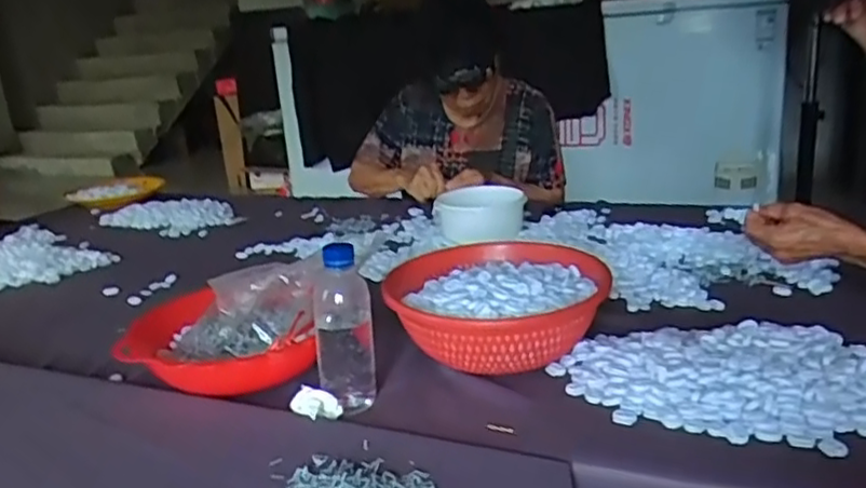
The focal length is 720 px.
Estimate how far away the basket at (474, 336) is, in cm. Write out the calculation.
Opposite edges: (380, 290), (610, 290)
Actual size ≈ 27.3 cm
Apparent size = 610 - 380 = 230 px
Distance from the camera = focal length · actual size / apparent size = 720 · 27.3 / 230 = 85.5 cm
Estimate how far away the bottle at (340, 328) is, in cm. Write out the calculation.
Opposite edges: (337, 242), (350, 414)
Actual size ≈ 18.0 cm
Apparent size = √((350 - 337)² + (414 - 242)²) = 172 px
Distance from the camera = focal length · actual size / apparent size = 720 · 18.0 / 172 = 75.3 cm
